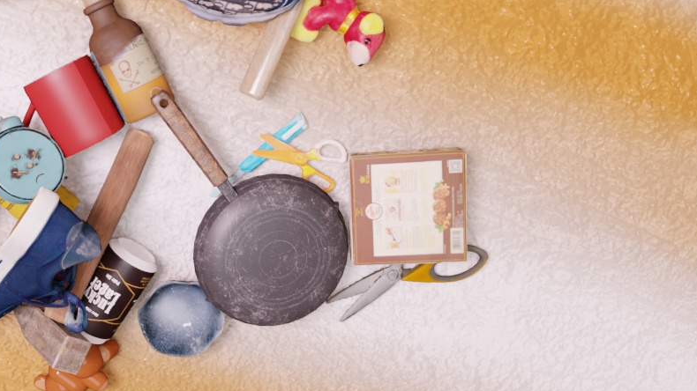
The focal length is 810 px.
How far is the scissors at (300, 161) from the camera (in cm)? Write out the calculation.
Opposite edges: (254, 150), (332, 190)
True span parallel to the image plane ~ 11.1 cm
Span in the image = sqrt((332 - 254)**2 + (190 - 150)**2) = 88 px
Depth = focal length * true span / span in the image = 810 * 11.1 / 88 = 102.2 cm
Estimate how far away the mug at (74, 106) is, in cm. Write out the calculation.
Opposite edges: (55, 69), (94, 144)
True span parallel to the image plane ~ 10.2 cm
Span in the image = sqrt((94 - 55)**2 + (144 - 69)**2) = 85 px
Depth = focal length * true span / span in the image = 810 * 10.2 / 85 = 97.2 cm
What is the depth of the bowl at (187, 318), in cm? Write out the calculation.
Opposite edges: (137, 318), (225, 318)
True span parallel to the image plane ~ 11.5 cm
Span in the image = 225 - 137 = 88 px
Depth = focal length * true span / span in the image = 810 * 11.5 / 88 = 105.9 cm
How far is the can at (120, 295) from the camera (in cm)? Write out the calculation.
Opposite edges: (141, 244), (85, 337)
True span parallel to the image plane ~ 14.0 cm
Span in the image = sqrt((141 - 85)**2 + (337 - 244)**2) = 109 px
Depth = focal length * true span / span in the image = 810 * 14.0 / 109 = 104.0 cm
